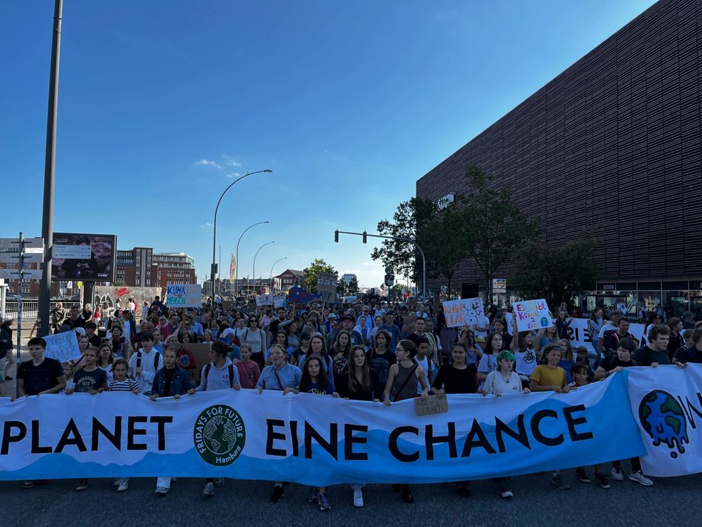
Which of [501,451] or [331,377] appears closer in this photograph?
[501,451]

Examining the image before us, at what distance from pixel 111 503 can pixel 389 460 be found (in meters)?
2.72

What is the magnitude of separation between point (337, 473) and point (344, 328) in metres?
4.19

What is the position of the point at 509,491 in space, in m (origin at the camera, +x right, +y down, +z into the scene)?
(1.59, 2.27, 4.57)

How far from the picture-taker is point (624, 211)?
33.8 m

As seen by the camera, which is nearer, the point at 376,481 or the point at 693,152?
the point at 376,481

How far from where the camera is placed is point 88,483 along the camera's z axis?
4840mm

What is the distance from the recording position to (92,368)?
17.8ft

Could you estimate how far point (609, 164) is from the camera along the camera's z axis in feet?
115

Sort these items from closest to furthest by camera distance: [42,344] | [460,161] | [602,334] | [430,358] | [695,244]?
1. [42,344]
2. [430,358]
3. [602,334]
4. [695,244]
5. [460,161]

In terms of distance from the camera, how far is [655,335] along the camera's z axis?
5.71 meters

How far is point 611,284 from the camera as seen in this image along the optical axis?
34531 millimetres

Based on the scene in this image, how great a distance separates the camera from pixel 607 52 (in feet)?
116

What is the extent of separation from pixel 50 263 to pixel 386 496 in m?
6.87

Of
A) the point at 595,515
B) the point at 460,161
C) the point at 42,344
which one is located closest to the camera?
the point at 595,515

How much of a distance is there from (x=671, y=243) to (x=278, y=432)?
3366cm

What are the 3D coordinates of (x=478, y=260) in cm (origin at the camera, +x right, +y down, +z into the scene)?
(1038, -23, 3719)

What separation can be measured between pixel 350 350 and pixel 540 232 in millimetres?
35445

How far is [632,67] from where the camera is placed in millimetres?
32969

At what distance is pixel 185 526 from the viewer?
399 cm

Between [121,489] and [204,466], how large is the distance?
847 mm

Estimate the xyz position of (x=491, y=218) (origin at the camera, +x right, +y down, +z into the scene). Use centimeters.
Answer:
(1030, -329, 3353)

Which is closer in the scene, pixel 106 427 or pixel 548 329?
pixel 106 427
